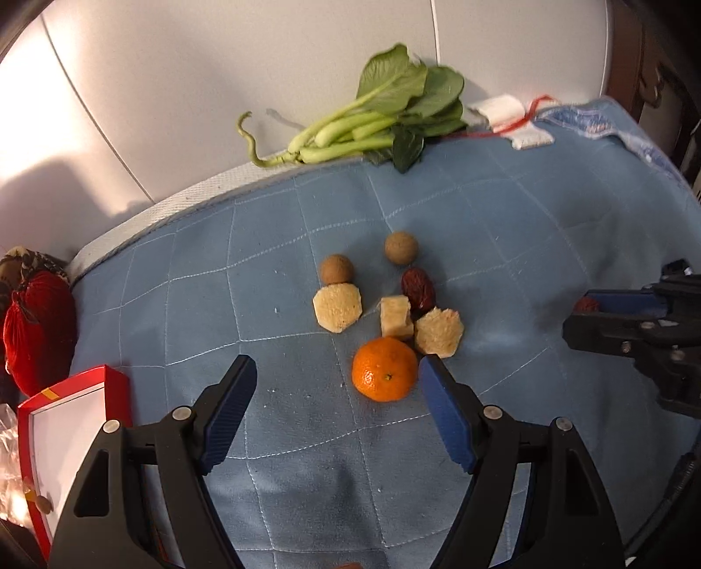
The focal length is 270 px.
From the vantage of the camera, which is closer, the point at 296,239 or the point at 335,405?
the point at 335,405

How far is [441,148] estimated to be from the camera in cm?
22.7

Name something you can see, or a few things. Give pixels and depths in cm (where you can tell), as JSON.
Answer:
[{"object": "blue quilted cloth", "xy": [547, 210], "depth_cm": 16.7}, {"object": "red box", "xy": [74, 416]}, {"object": "tangerine", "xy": [384, 370], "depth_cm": 12.7}, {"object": "red pouch", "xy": [37, 328]}, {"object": "wrinkled red date", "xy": [419, 288], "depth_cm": 15.5}]

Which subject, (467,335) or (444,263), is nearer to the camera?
(467,335)

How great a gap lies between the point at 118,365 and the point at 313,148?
28.0cm

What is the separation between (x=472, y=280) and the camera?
0.523ft

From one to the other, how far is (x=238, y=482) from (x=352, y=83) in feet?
1.19

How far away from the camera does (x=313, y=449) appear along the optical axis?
0.13 meters

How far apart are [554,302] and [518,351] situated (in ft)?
0.15

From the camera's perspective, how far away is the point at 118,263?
0.24 meters

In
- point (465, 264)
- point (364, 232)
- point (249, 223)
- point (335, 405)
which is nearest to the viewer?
point (335, 405)

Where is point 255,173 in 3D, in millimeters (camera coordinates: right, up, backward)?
(-87, 122, -261)

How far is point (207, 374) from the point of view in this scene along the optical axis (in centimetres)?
16.3

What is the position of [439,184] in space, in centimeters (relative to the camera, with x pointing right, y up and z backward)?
(8.6, 8.6, -20.3)

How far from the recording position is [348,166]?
241 mm

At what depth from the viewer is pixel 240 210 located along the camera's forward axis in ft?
0.77

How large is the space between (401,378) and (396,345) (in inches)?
0.74

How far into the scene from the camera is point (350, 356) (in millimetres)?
156
